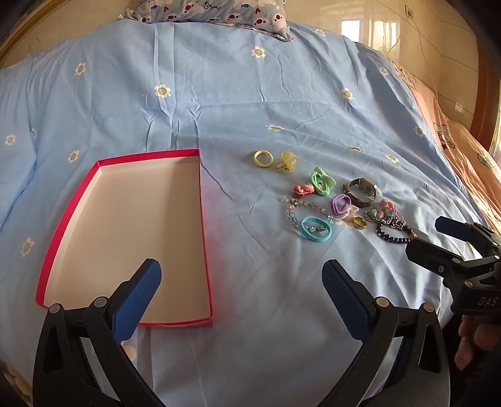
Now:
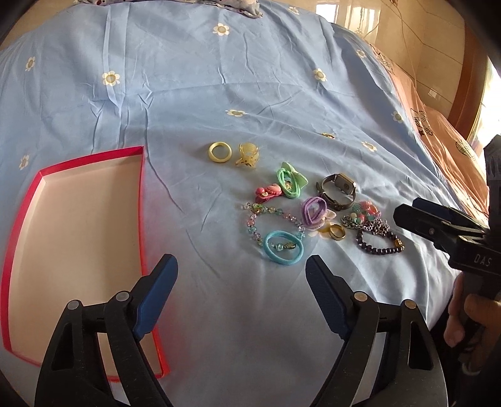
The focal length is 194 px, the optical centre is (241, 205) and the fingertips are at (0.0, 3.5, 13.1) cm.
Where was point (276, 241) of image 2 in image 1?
[309, 224]
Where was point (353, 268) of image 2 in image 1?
[372, 250]
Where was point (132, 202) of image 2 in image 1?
[191, 191]
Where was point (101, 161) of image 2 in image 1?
[160, 158]
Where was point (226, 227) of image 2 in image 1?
[270, 213]
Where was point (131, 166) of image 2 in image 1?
[189, 164]
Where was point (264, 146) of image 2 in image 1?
[299, 155]
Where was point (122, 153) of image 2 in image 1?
[180, 153]
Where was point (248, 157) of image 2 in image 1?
[287, 163]
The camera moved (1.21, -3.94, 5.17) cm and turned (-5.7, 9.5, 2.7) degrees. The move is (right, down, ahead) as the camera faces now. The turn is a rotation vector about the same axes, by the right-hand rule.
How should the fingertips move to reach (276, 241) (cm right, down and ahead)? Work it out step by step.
In image 1: (309, 224)
Lens distortion: small
Without the rotation = (309, 224) rotated by (5.7, -9.5, -2.7) degrees = (275, 202)
Parallax in y = 202 − 241 = -39 px
Pixels from centre = 202 − 205 = -3 px
Depth = (focal length × move down − pixels from centre × move ahead) ÷ parallax = (194 × (-3.94) − (-3) × 5.17) ÷ (-39) = (-764.36 − (-15.51)) ÷ (-39) = -748.85 ÷ (-39) = 19.2 cm
Right of the camera = (x − centre x) × depth ÷ focal length = (276 − 241) × 19.2 ÷ 194 = 3.5 cm
Down from the camera = (y − centre y) × depth ÷ focal length = (241 − 205) × 19.2 ÷ 194 = 3.6 cm
Offset = (right, down, depth) − fingertips = (3.5, 3.6, 19.2) − (0.0, 3.5, 13.1) = (3.5, 0.1, 6.1) cm
Is that point where the fingertips would close? no
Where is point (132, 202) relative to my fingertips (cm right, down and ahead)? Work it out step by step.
In image 1: (191, 191)
Lens distortion: large, but it has little effect on this depth
Without the rotation = (191, 191) rotated by (5.7, -9.5, -2.7) degrees = (153, 173)
Parallax in y = 173 − 202 = -29 px
Pixels from centre = 173 − 205 = -32 px
Depth = (focal length × move down − pixels from centre × move ahead) ÷ parallax = (194 × (-3.94) − (-32) × 5.17) ÷ (-29) = (-764.36 − (-165.44)) ÷ (-29) = -598.92 ÷ (-29) = 20.7 cm
Right of the camera ≈ -13.2 cm
Down from the camera ≈ -0.5 cm
Offset = (right, down, depth) − fingertips = (-13.2, -0.5, 20.7) − (0.0, 3.5, 13.1) = (-13.2, -4.0, 7.6) cm
Is that point where the fingertips would close? no
